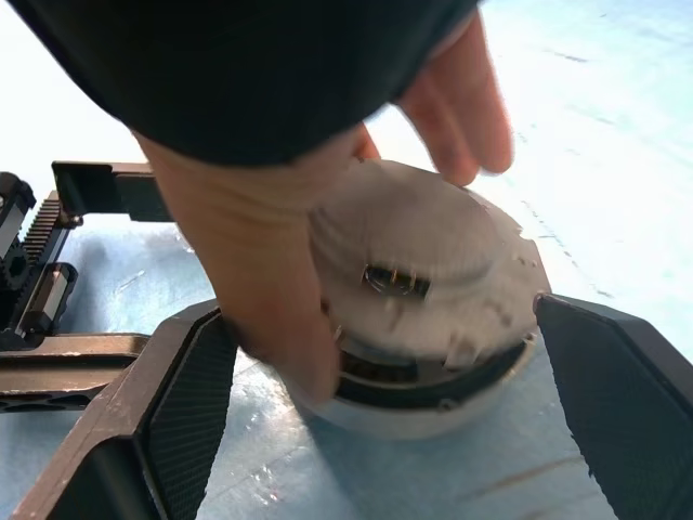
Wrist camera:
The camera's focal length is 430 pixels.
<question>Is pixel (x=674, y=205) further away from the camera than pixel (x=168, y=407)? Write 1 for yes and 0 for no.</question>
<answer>1</answer>
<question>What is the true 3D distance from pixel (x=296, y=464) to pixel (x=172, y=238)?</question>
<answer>About 112 millimetres.</answer>
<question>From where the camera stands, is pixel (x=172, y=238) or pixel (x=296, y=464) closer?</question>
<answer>Pixel (x=296, y=464).</answer>
